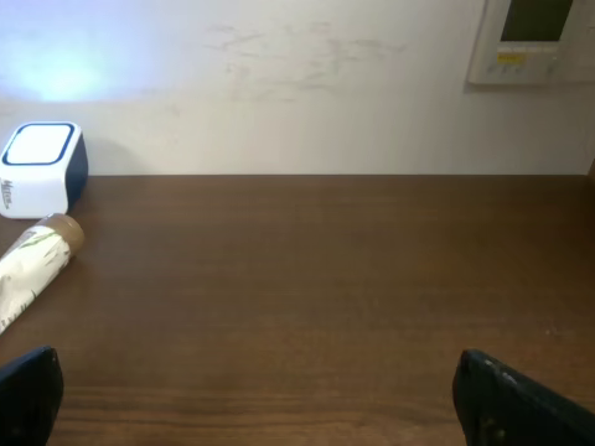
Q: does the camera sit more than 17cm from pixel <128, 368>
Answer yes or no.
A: yes
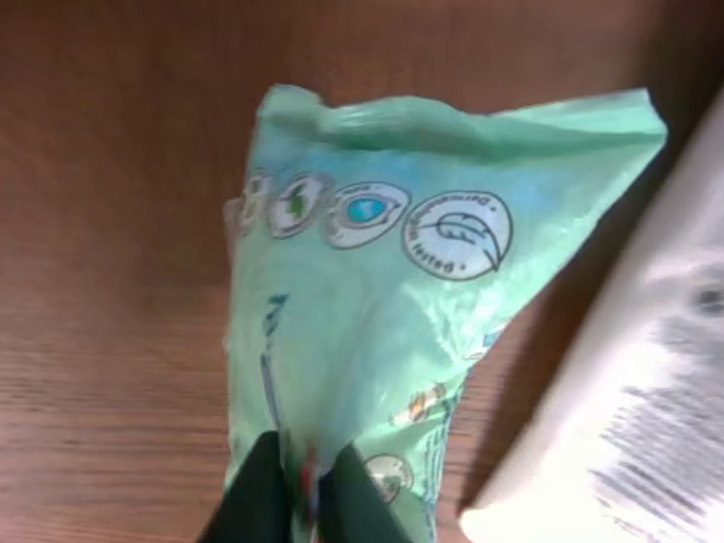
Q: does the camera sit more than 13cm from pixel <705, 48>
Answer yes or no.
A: yes
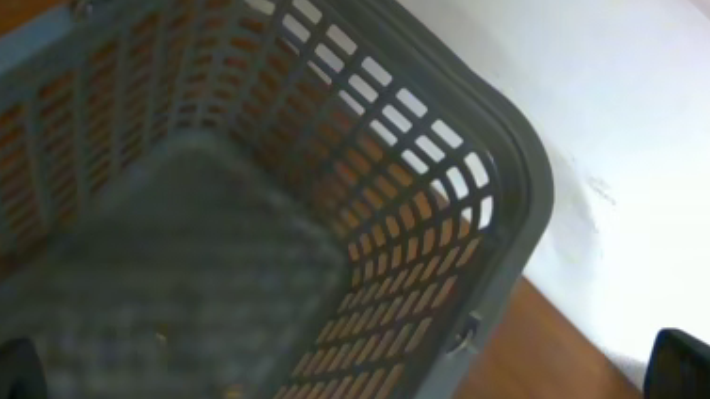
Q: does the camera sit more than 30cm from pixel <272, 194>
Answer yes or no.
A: yes
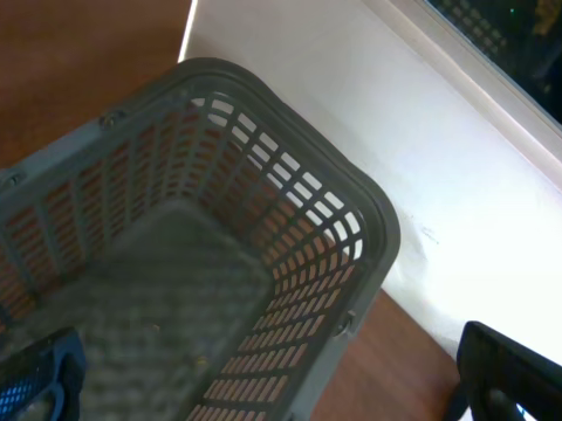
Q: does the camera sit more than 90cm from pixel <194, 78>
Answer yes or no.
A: no
